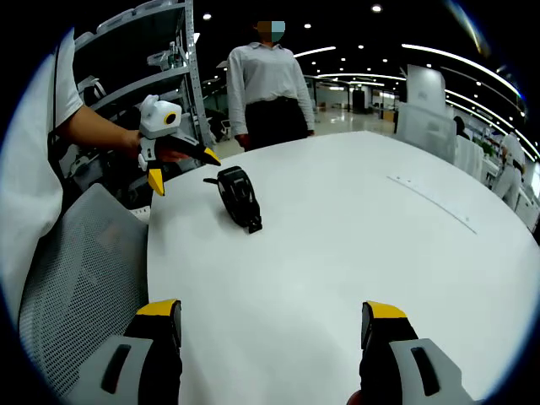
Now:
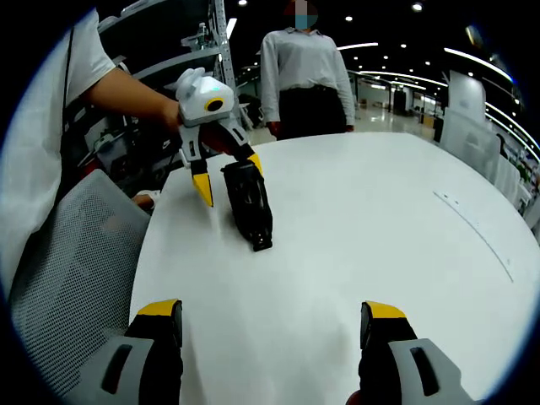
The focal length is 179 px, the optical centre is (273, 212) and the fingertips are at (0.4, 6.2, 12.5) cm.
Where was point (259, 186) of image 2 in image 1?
[248, 184]
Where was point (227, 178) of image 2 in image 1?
[221, 181]
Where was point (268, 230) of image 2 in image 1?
[258, 217]
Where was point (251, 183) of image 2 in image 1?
[242, 182]
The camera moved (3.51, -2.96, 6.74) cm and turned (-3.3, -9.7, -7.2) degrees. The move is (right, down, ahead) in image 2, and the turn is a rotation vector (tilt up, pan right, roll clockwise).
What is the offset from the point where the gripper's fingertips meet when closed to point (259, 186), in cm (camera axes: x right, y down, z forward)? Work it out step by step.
Same point in image 1: (248, 184)
Lens distortion: small
Corrected for the turn = (248, 184) rotated by (3.3, 9.7, 7.2) degrees = (283, 173)
Shift in x = 283 - 259 = 24 px
Pixels from centre = 283 - 273 = 10 px
Depth = (focal length * move right - pixels from centre * move ahead) / shift = (179 * 3.51 - 10 * 6.74) / 24 = (628.29 - 67.4) / 24 = 560.89 / 24 = 23.4 cm
Right of the camera = (x - centre x) * depth / focal length = (259 - 273) * 23.4 / 179 = -1.8 cm
Down from the camera = (y - centre y) * depth / focal length = (186 - 212) * 23.4 / 179 = -3.4 cm
Offset = (right, down, depth) - fingertips = (-1.8, -3.4, 23.4) - (0.4, 6.2, 12.5) = (-2.2, -9.6, 10.9) cm
If I closed now, would that point be between the fingertips? no
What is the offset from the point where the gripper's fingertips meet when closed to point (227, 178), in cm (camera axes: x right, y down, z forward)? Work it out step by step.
Same point in image 1: (221, 181)
Lens distortion: small
Corrected for the turn = (221, 181) rotated by (3.3, 9.7, 7.2) degrees = (257, 167)
Shift in x = 257 - 227 = 30 px
Pixels from centre = 257 - 273 = -16 px
Depth = (focal length * move right - pixels from centre * move ahead) / shift = (179 * 3.51 - (-16) * 6.74) / 30 = (628.29 - (-107.84)) / 30 = 736.13 / 30 = 24.5 cm
Right of the camera ~ -6.5 cm
Down from the camera ~ -4.8 cm
Offset = (right, down, depth) - fingertips = (-6.5, -4.8, 24.5) - (0.4, 6.2, 12.5) = (-6.9, -11.0, 12.0) cm
If I closed now, would that point be between the fingertips? no
